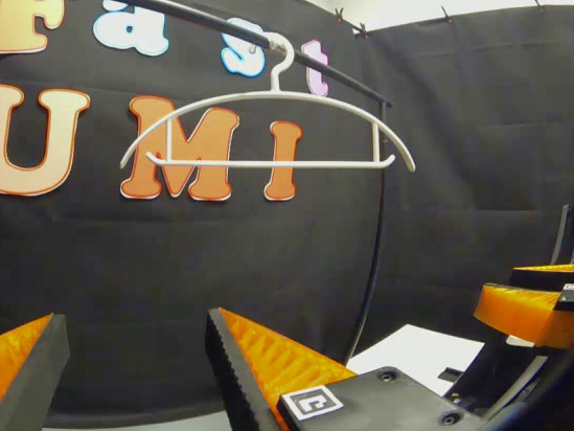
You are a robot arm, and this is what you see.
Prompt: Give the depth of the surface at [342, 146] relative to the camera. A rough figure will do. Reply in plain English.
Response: From the lens, the surface at [342, 146] is about 129 cm away.

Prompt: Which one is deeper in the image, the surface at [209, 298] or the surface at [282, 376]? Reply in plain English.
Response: Between the surface at [282, 376] and the surface at [209, 298], the one lying at greater depth is the surface at [209, 298].

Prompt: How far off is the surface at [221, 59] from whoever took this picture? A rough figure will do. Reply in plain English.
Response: As far as I can tell, the surface at [221, 59] is 94 cm from the camera.

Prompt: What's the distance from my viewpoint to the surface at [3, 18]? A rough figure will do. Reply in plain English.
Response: The surface at [3, 18] sits 48 cm from the camera.

